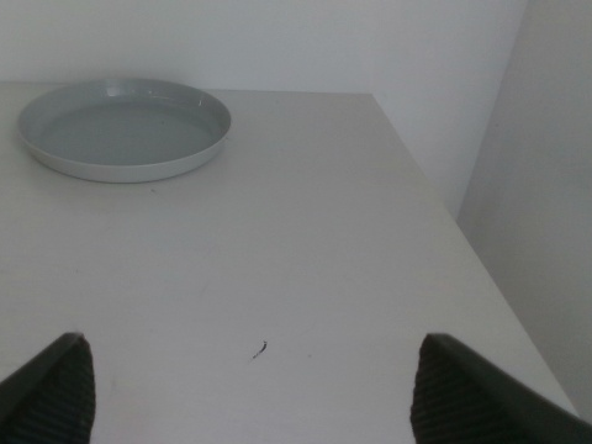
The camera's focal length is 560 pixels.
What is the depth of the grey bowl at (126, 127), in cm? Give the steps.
Physical size ≈ 18.3 cm
Edges: (19, 134), (230, 127)
Size in pixels = √((230 − 19)² + (134 − 127)²) = 211 px
Distance from the camera = focal length × physical size / size in pixels = 560 × 18.3 / 211 = 48.6 cm
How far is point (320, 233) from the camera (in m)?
0.403
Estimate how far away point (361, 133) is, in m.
0.544
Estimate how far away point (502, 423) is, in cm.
8.5
